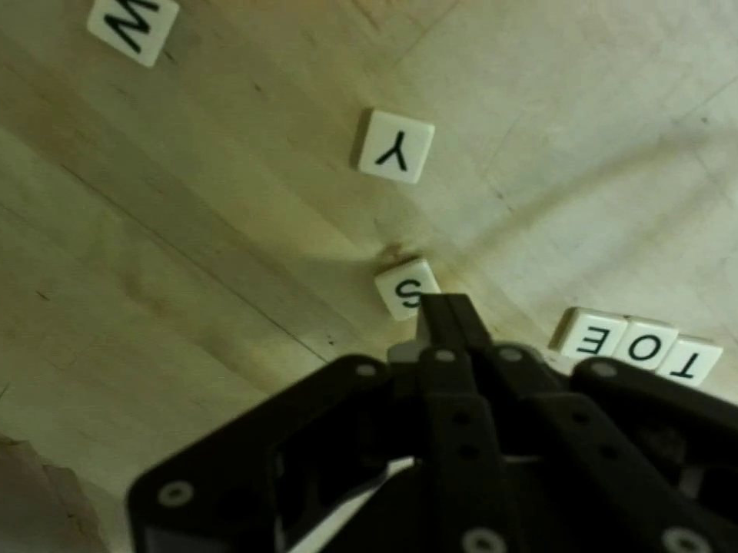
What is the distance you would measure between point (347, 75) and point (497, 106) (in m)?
0.044

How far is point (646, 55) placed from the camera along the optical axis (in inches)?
6.26

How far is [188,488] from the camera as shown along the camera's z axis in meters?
0.085

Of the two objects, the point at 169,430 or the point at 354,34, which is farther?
the point at 169,430

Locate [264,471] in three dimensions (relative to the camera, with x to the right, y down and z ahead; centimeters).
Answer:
(-1.7, 3.2, 9.1)

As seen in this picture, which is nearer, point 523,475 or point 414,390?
point 523,475

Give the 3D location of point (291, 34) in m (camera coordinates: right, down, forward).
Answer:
(-0.021, -0.066, 0.153)

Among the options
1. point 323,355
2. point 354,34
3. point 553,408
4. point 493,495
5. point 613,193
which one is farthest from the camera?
point 323,355

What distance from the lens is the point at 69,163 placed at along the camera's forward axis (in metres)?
0.169

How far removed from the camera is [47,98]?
15.9 centimetres

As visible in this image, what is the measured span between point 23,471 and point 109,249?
0.122 m

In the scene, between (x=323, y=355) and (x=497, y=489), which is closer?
(x=497, y=489)

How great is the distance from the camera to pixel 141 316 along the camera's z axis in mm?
198

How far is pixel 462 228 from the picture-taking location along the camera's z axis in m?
0.184

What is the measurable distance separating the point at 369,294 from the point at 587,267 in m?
0.073

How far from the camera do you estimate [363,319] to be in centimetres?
20.1

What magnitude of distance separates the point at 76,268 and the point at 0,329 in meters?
0.043

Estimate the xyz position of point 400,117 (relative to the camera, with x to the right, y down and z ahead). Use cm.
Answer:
(0.9, -4.5, 16.2)

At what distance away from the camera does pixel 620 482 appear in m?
0.082

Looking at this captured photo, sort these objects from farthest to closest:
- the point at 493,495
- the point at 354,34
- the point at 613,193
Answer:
the point at 613,193
the point at 354,34
the point at 493,495

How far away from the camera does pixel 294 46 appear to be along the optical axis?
0.507 ft

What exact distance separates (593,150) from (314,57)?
0.284 feet

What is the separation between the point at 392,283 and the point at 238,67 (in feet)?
0.271
